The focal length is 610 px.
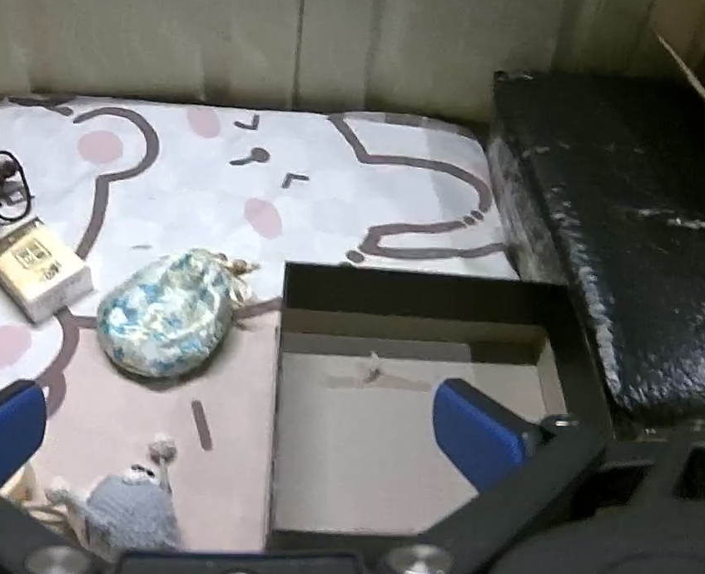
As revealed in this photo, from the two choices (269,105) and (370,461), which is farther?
(269,105)

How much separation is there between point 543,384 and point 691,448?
34.8 centimetres

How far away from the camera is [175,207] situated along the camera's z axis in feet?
1.613

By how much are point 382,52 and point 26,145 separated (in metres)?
0.349

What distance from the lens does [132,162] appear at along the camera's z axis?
521 mm

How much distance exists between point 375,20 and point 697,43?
0.347 meters

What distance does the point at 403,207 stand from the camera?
1.682 feet

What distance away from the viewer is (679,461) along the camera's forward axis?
0.080 m

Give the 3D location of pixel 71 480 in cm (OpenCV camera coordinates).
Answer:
(-16.4, 12.0, 33.9)

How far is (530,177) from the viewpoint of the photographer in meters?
0.454

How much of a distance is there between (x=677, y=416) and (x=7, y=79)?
0.660 metres

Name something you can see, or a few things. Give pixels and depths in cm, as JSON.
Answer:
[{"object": "grey crocheted toy", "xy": [132, 509], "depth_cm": 32.6}, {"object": "blue-and-white floral fabric pouch", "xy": [166, 326], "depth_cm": 39.2}, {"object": "small gold-and-white carton", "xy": [42, 276], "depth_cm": 40.4}, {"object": "open black cardboard box", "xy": [415, 388], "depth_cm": 40.1}, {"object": "cartoon-printed mat", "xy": [315, 172], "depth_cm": 52.9}]

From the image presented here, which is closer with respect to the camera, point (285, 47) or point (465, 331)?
point (465, 331)

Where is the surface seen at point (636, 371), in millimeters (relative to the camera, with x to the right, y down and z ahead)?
(175, 53, 354)

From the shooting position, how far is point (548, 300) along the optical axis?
41.5 cm

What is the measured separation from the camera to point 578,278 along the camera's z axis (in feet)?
1.313

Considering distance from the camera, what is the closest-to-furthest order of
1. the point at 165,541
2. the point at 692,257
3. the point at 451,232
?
the point at 165,541, the point at 692,257, the point at 451,232

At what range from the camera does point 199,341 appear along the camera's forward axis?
1.283 feet
